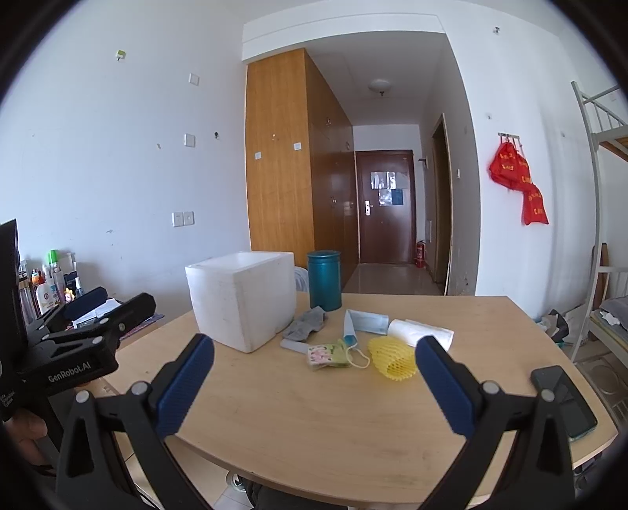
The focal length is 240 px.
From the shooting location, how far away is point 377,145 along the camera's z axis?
12.492 ft

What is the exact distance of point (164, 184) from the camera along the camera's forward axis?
114.9cm

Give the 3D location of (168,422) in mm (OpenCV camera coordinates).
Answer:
(-52, 55, 61)

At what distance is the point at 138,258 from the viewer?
1025 mm

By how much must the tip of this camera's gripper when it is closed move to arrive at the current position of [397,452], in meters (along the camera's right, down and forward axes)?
(0.091, 0.170, 0.068)

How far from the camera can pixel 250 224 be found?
6.715 ft

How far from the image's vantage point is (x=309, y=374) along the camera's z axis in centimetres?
36.2

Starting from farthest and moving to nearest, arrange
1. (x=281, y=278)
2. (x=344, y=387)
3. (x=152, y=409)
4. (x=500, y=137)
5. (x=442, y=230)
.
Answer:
(x=442, y=230) > (x=500, y=137) > (x=281, y=278) > (x=344, y=387) > (x=152, y=409)

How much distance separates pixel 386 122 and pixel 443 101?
2.07 m

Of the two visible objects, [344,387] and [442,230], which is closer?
[344,387]

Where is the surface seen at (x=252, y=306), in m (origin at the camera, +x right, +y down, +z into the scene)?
(-0.114, 0.073, 0.427)

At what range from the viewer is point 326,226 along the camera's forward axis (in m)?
2.24

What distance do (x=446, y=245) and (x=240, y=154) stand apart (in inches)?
102.51

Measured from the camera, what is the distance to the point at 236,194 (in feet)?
6.04

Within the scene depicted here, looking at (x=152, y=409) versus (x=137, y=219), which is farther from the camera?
(x=137, y=219)

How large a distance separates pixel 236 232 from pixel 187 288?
26.33 inches

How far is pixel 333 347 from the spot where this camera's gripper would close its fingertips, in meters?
0.30

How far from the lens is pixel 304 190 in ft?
6.03

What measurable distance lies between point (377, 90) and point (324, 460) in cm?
331.7

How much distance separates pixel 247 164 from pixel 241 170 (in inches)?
3.45

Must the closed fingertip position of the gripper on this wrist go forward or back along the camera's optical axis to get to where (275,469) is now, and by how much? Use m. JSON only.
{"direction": "forward", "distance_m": 0.058}

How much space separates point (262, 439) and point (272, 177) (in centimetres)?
193.3

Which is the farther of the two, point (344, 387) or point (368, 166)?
point (368, 166)

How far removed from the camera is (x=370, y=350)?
0.40 m

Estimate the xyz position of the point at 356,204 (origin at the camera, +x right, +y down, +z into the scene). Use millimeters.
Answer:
(753, -1121, 4136)

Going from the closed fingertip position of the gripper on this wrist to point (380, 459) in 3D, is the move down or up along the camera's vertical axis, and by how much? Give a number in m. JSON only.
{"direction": "down", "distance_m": 0.172}

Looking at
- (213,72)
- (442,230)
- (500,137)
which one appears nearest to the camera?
(500,137)
